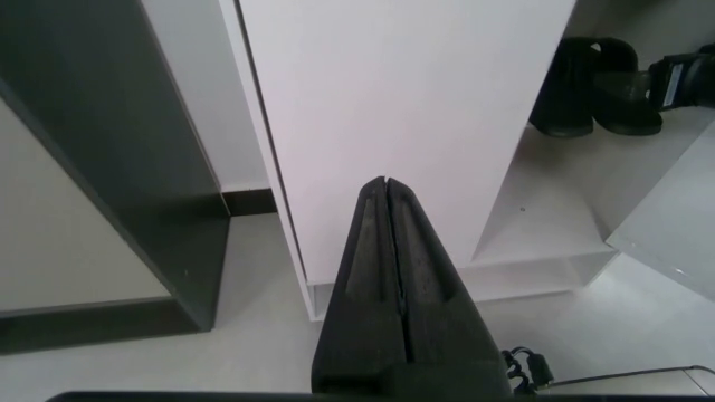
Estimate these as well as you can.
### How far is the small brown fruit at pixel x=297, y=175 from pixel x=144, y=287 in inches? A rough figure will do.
no small brown fruit visible

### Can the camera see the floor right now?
yes

